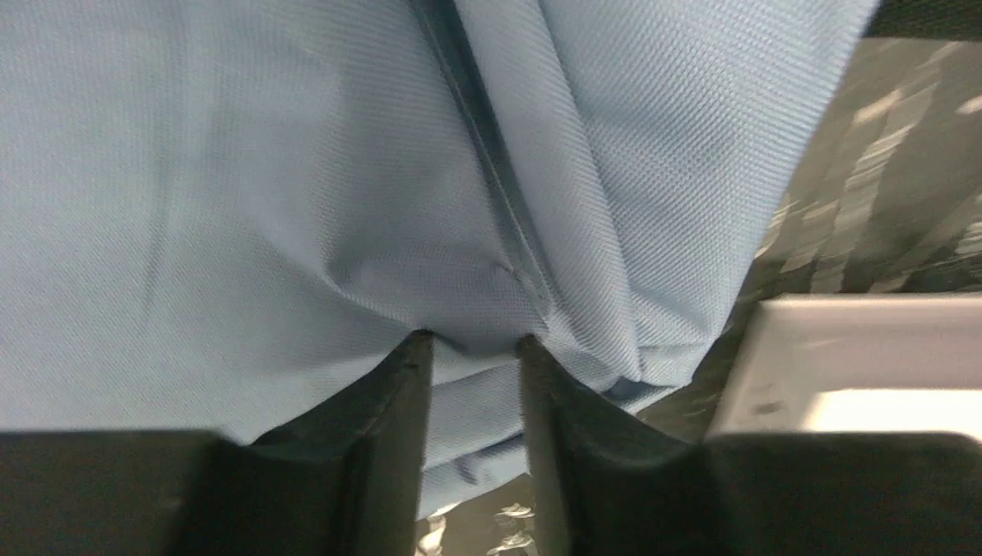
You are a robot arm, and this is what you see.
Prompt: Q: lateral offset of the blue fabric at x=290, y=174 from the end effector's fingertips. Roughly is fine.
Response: 5cm to the left.

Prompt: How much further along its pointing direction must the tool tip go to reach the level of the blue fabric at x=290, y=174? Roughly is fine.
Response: Roughly 2cm ahead of the tips.

